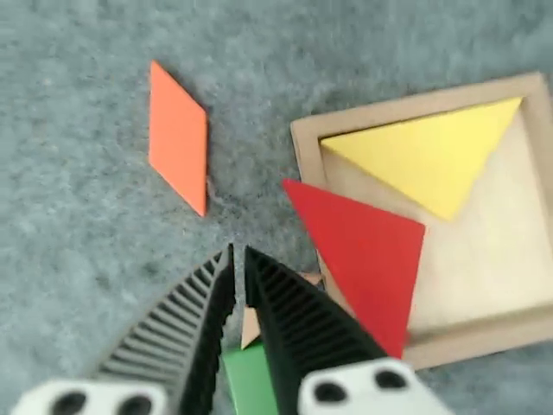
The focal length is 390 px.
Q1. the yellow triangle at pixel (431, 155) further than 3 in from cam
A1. Yes.

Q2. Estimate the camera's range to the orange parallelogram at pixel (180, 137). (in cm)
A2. 16.5 cm.

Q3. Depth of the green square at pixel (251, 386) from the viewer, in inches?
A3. 6.3 in.

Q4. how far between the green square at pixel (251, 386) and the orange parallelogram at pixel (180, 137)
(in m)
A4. 0.107 m.

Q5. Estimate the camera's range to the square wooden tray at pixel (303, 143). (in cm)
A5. 16.2 cm.

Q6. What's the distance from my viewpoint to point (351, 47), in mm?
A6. 176 mm.

